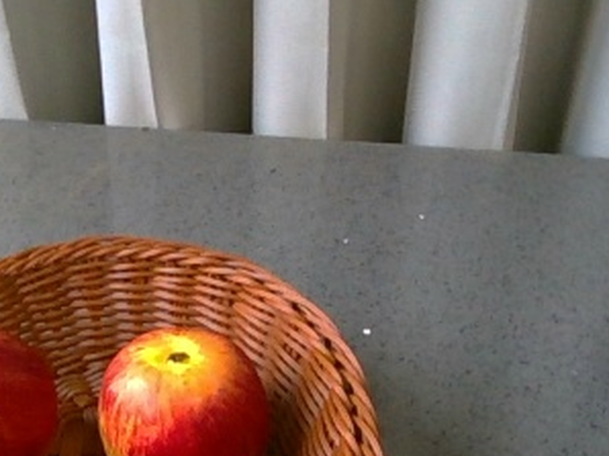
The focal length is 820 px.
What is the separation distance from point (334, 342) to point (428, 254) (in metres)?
0.21

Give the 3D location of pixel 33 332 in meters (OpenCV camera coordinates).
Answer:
(-0.139, 0.054, 0.411)

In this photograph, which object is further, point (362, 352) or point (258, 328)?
point (362, 352)

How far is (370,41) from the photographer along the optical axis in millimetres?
655

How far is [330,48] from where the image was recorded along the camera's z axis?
0.62 meters

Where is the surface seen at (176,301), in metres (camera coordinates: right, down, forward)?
(-0.066, 0.038, 0.417)

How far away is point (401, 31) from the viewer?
0.66 m

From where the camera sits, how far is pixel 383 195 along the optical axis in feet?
2.02

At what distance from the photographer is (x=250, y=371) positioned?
346 mm

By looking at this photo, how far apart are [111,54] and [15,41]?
0.08m

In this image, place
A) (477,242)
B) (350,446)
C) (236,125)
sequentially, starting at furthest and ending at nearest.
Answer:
(236,125), (477,242), (350,446)

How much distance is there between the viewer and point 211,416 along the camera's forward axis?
1.056 ft

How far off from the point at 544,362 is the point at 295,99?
11.71 inches

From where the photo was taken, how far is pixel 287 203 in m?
0.60

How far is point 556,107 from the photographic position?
693 millimetres

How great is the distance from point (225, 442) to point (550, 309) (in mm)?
264

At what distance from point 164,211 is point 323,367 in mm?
261

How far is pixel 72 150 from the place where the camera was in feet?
2.13

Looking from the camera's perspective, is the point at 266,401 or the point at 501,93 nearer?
the point at 266,401

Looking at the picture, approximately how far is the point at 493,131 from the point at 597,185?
0.289ft

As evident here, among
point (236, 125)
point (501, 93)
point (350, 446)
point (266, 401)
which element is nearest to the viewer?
point (350, 446)

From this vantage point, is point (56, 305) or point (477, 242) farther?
point (477, 242)

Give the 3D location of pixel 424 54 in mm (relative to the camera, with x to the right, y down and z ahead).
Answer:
(93, -137, 649)
